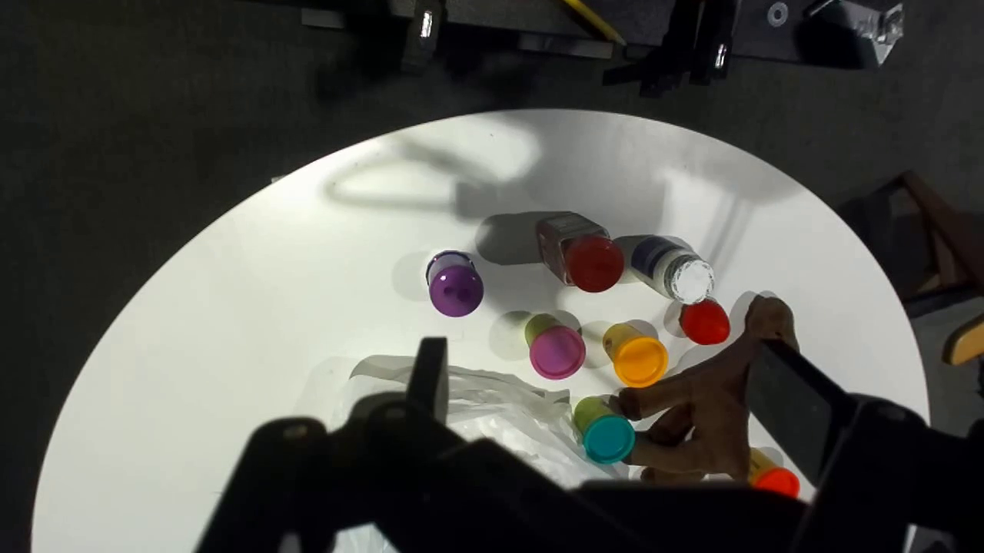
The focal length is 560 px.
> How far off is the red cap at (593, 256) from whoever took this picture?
16.7 inches
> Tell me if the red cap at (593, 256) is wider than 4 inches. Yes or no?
No
